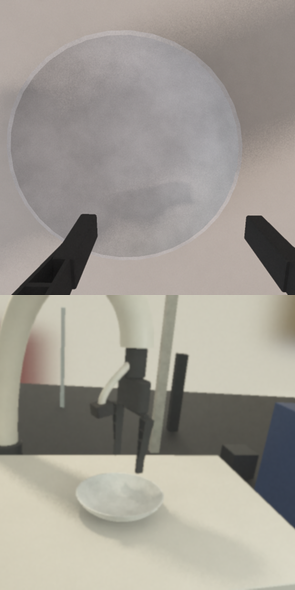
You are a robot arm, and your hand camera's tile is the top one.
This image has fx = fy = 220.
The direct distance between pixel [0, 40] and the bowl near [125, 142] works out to 6 in.
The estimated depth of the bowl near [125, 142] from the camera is 8 in.
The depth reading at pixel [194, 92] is 7 in.
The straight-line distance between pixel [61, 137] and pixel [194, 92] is 5 in.
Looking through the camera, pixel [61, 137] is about 8 in away.
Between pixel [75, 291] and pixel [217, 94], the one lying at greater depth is pixel [75, 291].
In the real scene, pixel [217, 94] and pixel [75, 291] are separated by 10 in, point to point.
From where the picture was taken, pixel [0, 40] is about 7 in away.
